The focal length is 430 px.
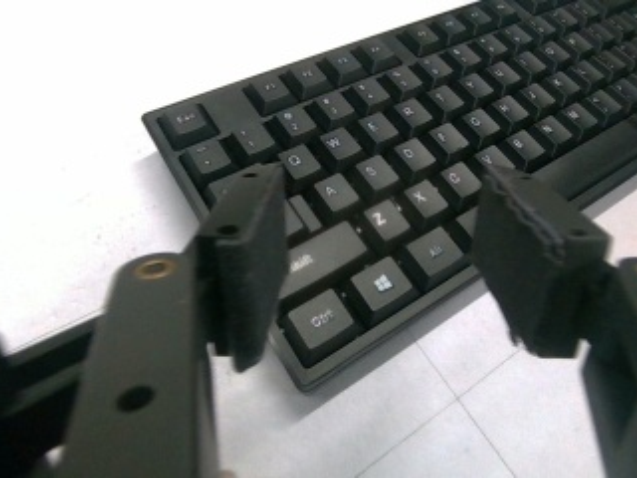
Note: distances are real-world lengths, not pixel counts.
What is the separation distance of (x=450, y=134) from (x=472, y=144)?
0.01 m

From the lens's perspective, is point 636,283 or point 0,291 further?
point 0,291

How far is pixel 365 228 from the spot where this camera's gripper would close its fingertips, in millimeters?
50

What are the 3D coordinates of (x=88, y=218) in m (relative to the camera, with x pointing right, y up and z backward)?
(-0.089, 0.008, -0.174)

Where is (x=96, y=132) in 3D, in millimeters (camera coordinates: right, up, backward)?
(-96, 46, -196)

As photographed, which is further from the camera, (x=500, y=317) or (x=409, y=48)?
(x=409, y=48)

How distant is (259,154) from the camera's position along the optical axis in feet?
0.55

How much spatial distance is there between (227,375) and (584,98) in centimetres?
20.6

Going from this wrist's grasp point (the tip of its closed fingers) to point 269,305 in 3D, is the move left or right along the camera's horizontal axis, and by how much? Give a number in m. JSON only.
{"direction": "left", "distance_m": 0.024}

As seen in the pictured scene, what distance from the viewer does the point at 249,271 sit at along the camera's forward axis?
0.08m

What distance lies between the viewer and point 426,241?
0.15 m

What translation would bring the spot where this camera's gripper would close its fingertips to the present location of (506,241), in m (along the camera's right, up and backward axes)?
(0.029, -0.005, 0.014)

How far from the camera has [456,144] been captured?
0.17 m

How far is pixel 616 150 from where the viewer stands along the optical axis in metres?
0.18

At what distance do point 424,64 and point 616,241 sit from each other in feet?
0.39

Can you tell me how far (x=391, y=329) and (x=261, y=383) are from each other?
0.05 meters

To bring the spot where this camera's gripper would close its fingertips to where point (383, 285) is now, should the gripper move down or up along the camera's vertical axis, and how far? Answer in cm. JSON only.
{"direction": "down", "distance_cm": 2.0}

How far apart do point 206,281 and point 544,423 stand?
0.12 metres

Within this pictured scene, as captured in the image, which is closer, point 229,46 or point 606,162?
point 606,162

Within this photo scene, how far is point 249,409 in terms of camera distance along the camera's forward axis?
13.9cm

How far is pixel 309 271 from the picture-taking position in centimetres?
14.4

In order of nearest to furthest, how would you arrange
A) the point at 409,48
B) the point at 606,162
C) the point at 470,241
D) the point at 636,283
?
the point at 636,283
the point at 470,241
the point at 606,162
the point at 409,48

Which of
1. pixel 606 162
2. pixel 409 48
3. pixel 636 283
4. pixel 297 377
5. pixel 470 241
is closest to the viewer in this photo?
pixel 636 283

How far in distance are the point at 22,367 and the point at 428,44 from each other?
8.06 inches

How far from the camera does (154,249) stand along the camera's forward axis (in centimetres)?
16.8

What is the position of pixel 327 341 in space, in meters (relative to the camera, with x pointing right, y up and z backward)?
(0.003, -0.032, -0.134)

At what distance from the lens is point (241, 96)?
0.614ft
